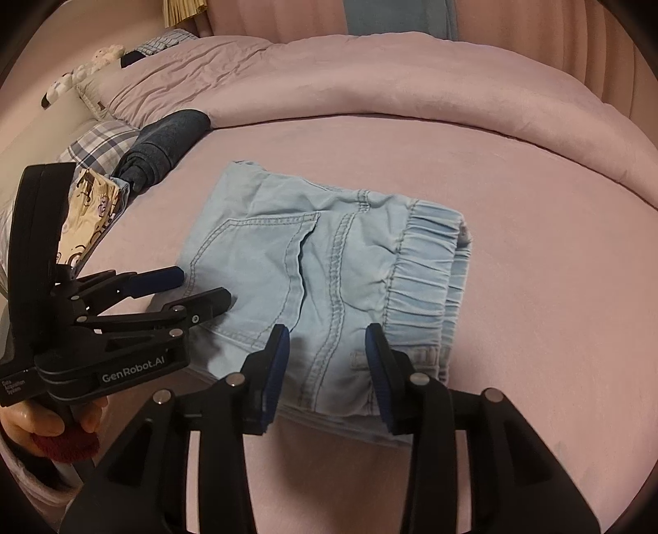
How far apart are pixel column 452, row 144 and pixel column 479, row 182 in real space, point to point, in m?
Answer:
The vector from pixel column 452, row 144 to pixel column 479, row 182 has a length of 0.08 m.
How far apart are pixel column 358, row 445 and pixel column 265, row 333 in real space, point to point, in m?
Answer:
The vector from pixel column 358, row 445 to pixel column 265, row 333 has a length of 0.08 m.
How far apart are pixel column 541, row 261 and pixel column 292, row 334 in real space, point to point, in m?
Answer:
The vector from pixel column 541, row 261 to pixel column 292, row 334 has a length of 0.20 m.
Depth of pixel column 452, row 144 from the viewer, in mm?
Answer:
Relative to the camera, pixel column 452, row 144 sits at a depth of 259 mm.
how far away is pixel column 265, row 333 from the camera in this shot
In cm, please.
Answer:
Along the camera's viewing axis, pixel column 265, row 333 is 13 cm out.
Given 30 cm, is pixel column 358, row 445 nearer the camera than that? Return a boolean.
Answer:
true
